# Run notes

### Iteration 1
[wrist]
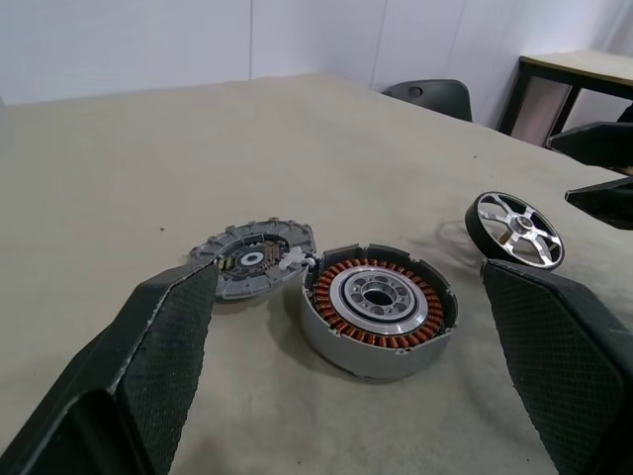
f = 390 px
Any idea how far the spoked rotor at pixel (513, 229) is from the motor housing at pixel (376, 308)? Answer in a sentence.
I get 15.5 cm.
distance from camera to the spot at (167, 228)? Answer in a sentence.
I'd estimate 29.8 cm.
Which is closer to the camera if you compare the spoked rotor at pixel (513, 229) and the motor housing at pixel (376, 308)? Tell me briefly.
Going with the motor housing.

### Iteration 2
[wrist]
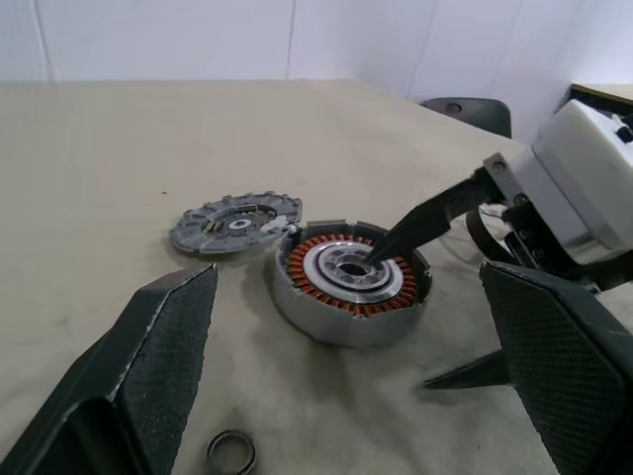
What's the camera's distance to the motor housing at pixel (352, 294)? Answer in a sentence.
That's 21.2 cm.
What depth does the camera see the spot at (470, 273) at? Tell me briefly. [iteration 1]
30.7 cm or so.
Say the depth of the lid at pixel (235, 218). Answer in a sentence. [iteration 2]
The camera is 28.5 cm from the lid at pixel (235, 218).
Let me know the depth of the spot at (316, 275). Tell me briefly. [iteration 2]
Estimated at 22.2 cm.
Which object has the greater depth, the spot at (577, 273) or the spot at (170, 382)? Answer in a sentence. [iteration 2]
The spot at (577, 273) is farther.
